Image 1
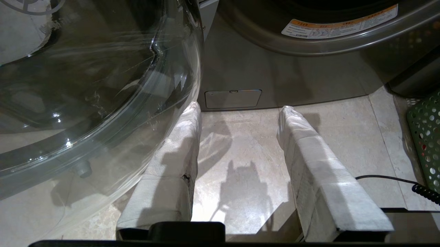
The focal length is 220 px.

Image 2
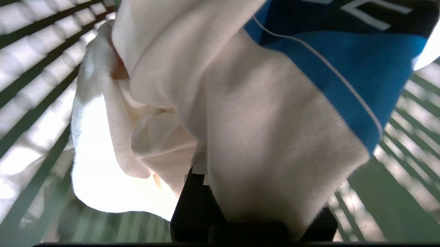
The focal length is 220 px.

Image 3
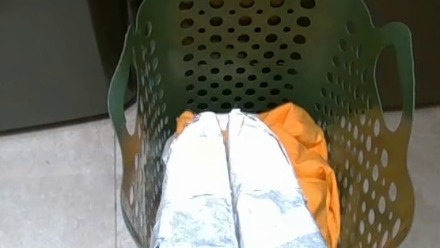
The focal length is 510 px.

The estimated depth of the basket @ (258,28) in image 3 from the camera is seventy centimetres.
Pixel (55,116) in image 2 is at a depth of thirty-seven centimetres.
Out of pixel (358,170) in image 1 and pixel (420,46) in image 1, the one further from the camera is pixel (358,170) in image 1.
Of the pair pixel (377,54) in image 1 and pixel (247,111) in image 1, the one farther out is pixel (247,111) in image 1.
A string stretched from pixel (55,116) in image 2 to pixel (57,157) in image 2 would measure ten centimetres.
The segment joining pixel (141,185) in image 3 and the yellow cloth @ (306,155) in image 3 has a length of twenty-four centimetres.
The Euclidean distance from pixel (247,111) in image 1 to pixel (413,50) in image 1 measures forty-six centimetres.
